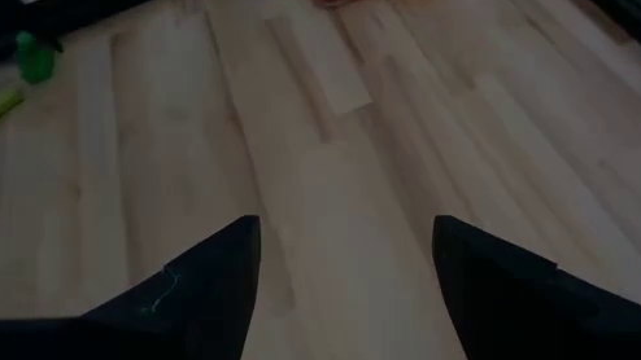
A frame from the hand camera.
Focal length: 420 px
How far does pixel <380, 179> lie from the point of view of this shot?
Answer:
15.1 inches
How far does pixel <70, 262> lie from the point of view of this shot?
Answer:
15.8 inches
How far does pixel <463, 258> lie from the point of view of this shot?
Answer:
3.6 inches
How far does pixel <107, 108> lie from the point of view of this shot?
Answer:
19.3 inches
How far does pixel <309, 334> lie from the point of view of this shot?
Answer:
13.1 inches
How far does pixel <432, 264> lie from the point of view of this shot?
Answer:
13.5 inches
